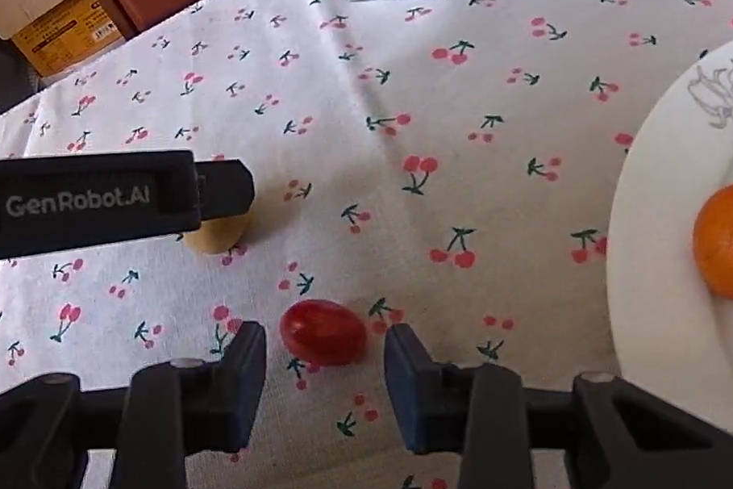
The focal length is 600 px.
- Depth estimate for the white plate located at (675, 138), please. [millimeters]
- 164 millimeters
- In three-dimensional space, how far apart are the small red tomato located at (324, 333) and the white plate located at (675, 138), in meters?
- 0.125 meters
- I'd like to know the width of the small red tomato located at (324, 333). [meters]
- 0.026 meters
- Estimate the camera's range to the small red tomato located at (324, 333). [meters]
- 0.171 meters
